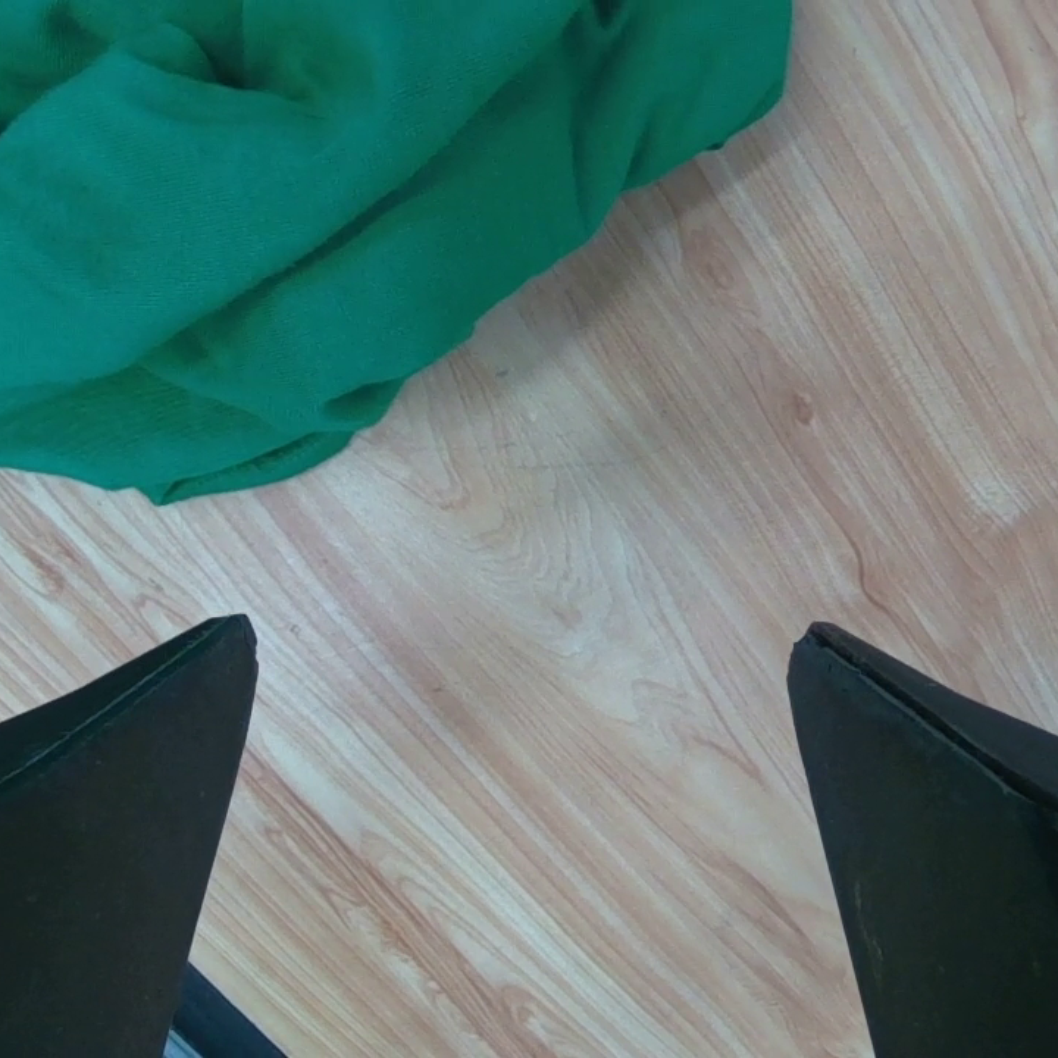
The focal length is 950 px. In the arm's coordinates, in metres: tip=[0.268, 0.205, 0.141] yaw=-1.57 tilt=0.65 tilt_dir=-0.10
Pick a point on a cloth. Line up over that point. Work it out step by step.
Cloth: pixel (118, 225)
Where the gripper would land: (491, 481)
Error right in the image ≈ -0.070 m
Error up in the image ≈ 0.066 m
Image right, in the arm's axes = (cos(yaw), sin(yaw)) = (cos(-1.57), sin(-1.57)) = (0.001, -1.000)
Image up, in the arm's axes = (-sin(yaw), cos(yaw)) = (1.000, 0.001)
Move = error right · image right + error up · image up = -0.070 · (0.001, -1.000) + 0.066 · (1.000, 0.001) = (0.066, 0.070) m
Goal = tip + move = (0.268, 0.205) + (0.066, 0.070) = (0.334, 0.275) m
Length of the move = √(0.066² + 0.070²) = 0.096 m
Already lined up (within 0.02 m)? 0.096 ≥ 0.02, so no
